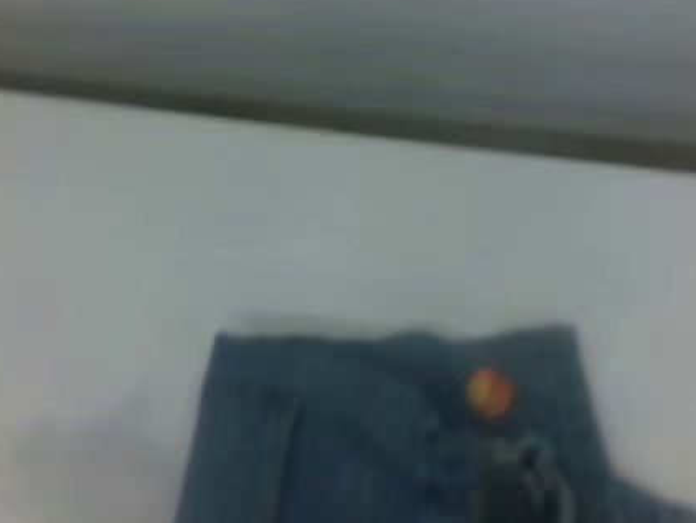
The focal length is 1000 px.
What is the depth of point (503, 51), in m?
0.681
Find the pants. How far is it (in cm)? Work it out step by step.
Position in the image: (319, 517)
Endpoints: (183, 487), (639, 487)
Size in the image = 639 - 183 = 456 px
Real size ≈ 25.5 cm
Distance = focal length · real size / size in the image = 1000 · 25.5 / 456 = 55.9 cm
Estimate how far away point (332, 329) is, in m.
0.646
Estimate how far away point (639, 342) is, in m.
0.592
